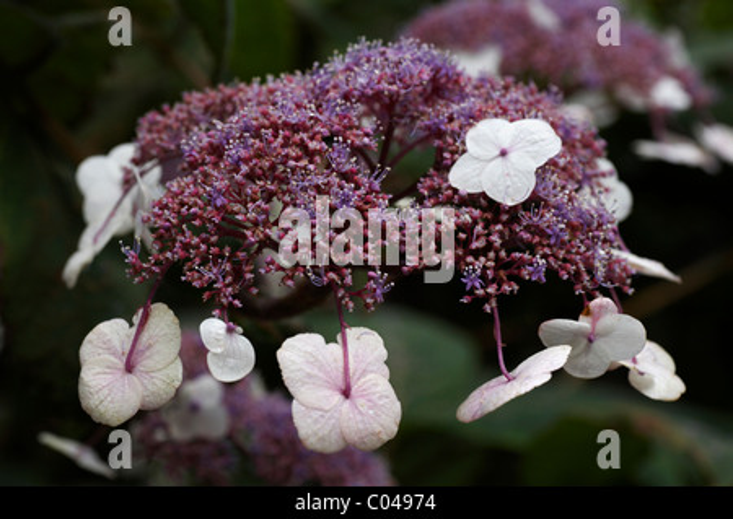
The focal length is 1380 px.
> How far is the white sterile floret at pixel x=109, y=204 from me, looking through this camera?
376 mm
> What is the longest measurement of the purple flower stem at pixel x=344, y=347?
24 mm
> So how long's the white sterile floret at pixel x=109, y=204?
42 mm
